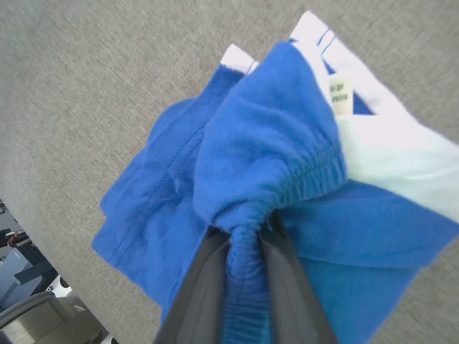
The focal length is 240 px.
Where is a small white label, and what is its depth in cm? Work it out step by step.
Pixel: (340, 85)
Edges: (339, 73), (343, 114)
Size in pixels = sqrt((343 - 339)^2 + (114 - 73)^2) = 41 px
True size: about 2.2 cm
Depth = focal length * true size / size in pixels = 240 * 2.2 / 41 = 12.9 cm
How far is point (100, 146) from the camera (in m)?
0.158
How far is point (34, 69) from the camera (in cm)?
16.7
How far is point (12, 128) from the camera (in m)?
0.175
